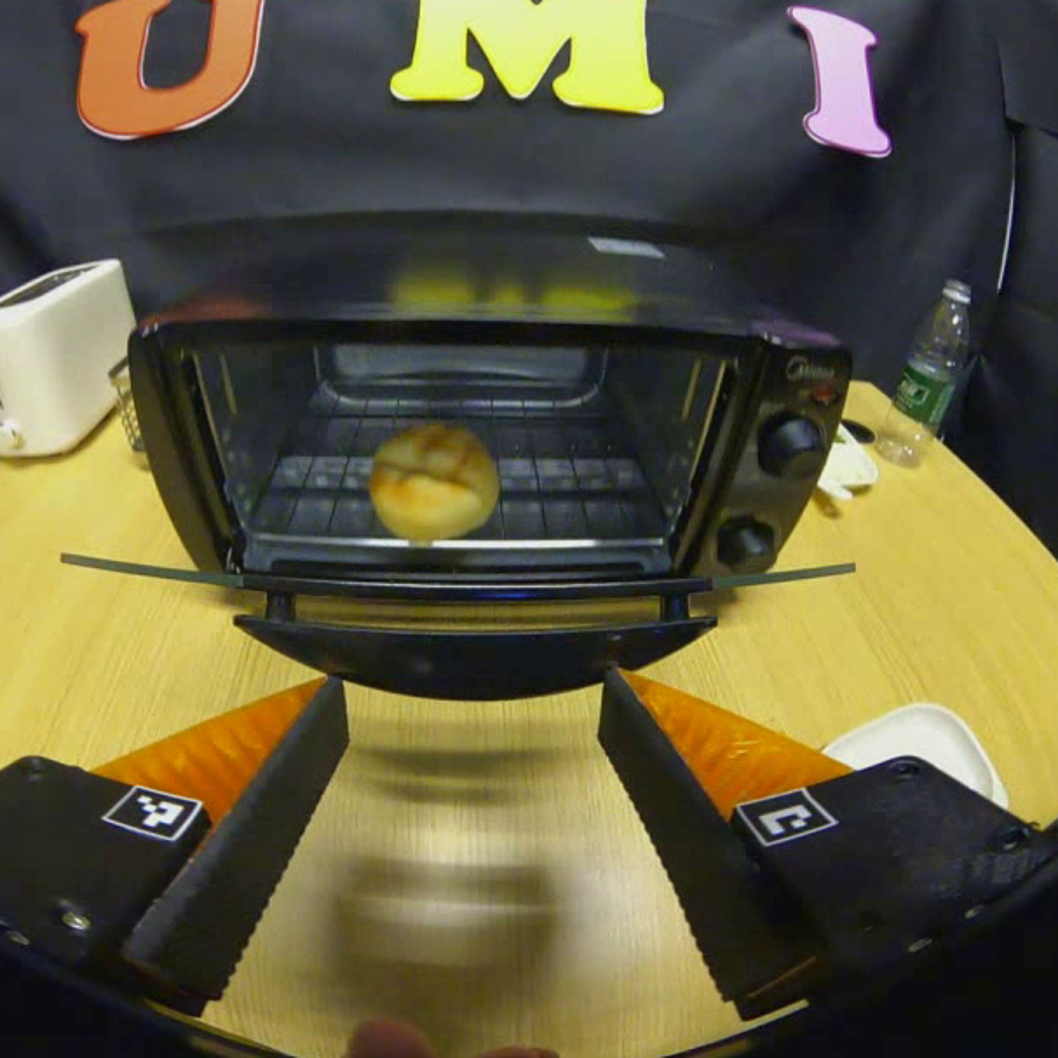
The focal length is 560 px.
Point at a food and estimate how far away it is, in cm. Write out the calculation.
Pixel: (436, 487)
Edge pixels: (370, 482), (497, 482)
Size in the image = 497 − 370 = 127 px
True size ≈ 6.3 cm
Distance = focal length × true size / size in the image = 560 × 6.3 / 127 = 27.8 cm
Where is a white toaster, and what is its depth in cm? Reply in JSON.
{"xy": [42, 344], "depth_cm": 35.7}
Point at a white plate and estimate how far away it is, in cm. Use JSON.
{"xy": [917, 731], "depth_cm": 19.9}
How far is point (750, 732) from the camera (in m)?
0.10
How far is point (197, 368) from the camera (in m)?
0.22
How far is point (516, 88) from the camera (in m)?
0.54
